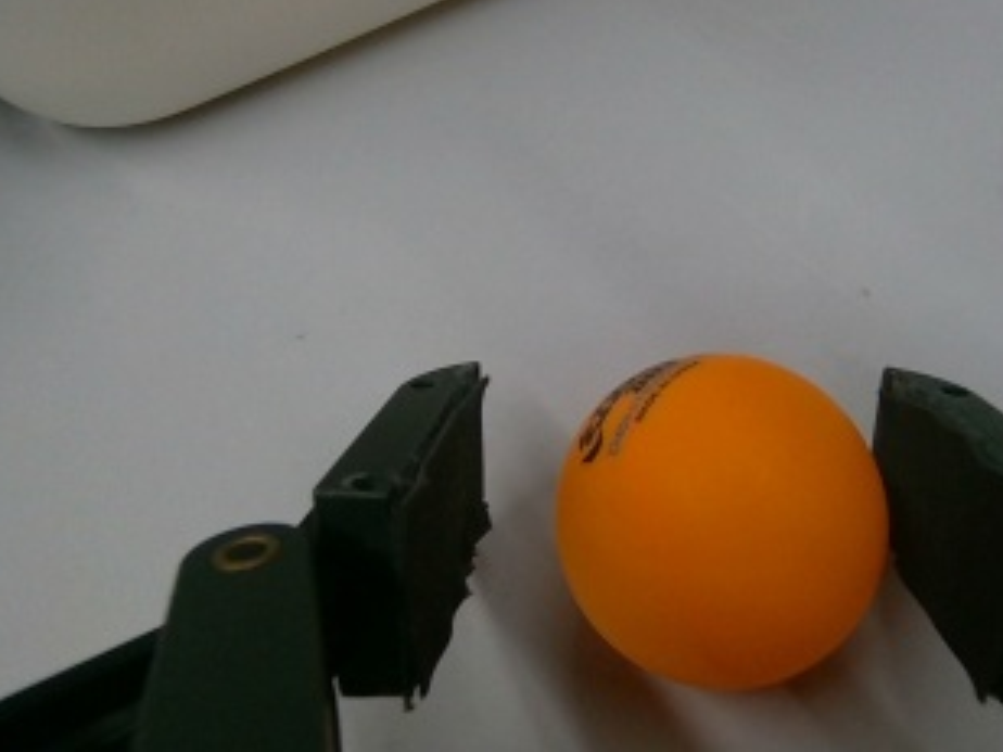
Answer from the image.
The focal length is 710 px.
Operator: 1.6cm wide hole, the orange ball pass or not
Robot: No.
